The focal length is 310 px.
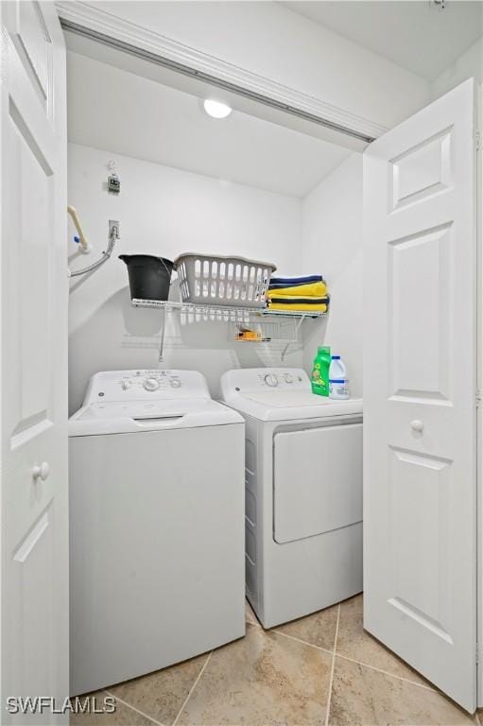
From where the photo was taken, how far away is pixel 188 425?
1251mm

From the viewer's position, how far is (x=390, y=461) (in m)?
1.29

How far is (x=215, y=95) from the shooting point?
3.84ft

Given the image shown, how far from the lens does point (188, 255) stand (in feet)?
5.65

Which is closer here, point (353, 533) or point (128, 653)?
point (128, 653)

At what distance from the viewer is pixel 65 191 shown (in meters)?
0.92

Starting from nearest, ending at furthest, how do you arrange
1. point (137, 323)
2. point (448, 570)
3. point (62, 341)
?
point (62, 341) → point (448, 570) → point (137, 323)

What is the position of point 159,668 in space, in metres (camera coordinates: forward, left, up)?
(1.23, 0.32, -1.19)

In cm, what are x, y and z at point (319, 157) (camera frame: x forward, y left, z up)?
(201, -50, 132)

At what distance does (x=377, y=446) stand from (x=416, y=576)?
0.48m

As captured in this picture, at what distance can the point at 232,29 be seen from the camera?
43.2 inches

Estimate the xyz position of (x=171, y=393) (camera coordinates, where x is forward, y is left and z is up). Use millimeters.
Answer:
(1799, 400, -176)

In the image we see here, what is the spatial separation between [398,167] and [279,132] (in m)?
0.87

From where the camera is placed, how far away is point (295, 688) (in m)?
1.17

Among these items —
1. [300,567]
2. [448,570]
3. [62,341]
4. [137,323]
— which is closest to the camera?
[62,341]

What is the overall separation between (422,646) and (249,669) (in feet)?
2.20

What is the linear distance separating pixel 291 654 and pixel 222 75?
7.33 feet

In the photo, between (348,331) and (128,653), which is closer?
(128,653)

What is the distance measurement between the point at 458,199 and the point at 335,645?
5.94 feet

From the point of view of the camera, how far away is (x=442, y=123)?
109 centimetres

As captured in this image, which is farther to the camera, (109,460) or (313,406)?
(313,406)

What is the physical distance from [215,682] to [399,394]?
131cm

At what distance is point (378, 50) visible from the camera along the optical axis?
1.35m
